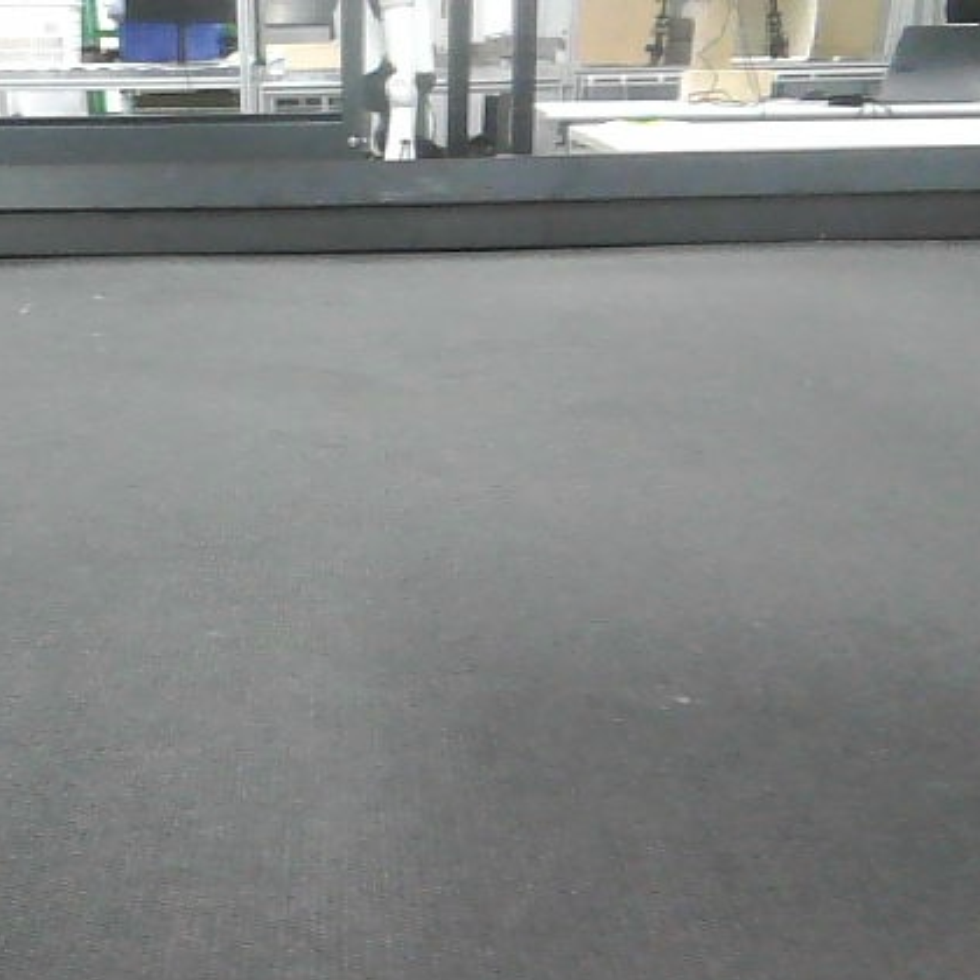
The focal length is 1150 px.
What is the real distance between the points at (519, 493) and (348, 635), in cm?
15.4
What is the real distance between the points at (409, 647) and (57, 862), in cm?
14.6
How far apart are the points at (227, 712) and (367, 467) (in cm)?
22.6
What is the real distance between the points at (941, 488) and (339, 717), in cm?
32.0
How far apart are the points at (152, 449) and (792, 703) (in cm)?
34.0
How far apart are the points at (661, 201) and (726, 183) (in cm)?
5.8
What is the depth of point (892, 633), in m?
0.39
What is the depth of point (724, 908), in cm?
26.7
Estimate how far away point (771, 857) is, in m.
0.28
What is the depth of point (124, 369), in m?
0.72
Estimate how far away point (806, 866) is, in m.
0.28
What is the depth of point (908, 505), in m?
0.49
